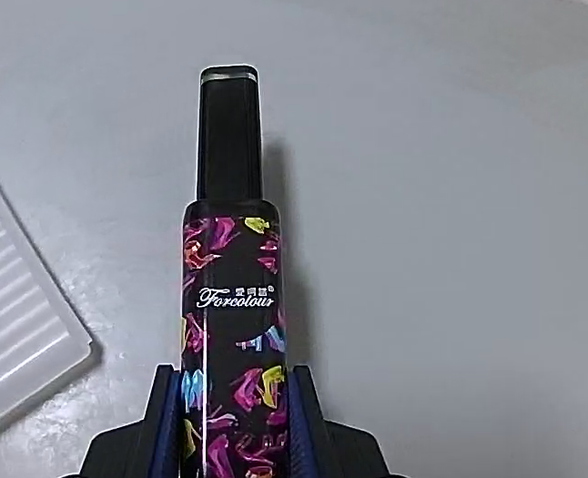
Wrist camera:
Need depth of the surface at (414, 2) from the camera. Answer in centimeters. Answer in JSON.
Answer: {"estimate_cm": 21.8}
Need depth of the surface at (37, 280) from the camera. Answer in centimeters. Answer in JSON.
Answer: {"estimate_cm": 15.2}
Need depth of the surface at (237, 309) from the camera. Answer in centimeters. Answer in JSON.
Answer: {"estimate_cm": 11.6}
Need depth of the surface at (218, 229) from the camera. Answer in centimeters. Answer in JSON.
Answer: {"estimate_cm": 12.3}
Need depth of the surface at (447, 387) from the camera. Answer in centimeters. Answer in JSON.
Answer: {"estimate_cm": 15.6}
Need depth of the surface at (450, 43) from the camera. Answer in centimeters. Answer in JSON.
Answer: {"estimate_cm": 21.0}
